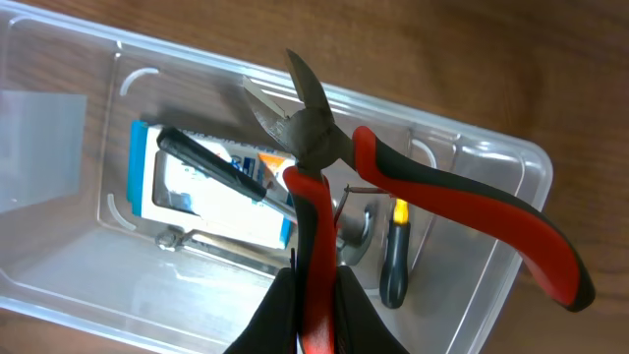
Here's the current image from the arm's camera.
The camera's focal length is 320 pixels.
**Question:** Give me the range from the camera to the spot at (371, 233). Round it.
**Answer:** 28cm

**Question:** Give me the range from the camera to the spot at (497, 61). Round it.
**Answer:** 24cm

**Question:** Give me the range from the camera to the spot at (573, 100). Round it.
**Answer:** 24cm

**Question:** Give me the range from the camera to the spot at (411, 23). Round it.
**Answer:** 24cm

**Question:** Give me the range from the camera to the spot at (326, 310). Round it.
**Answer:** 8cm

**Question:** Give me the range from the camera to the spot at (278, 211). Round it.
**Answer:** 25cm

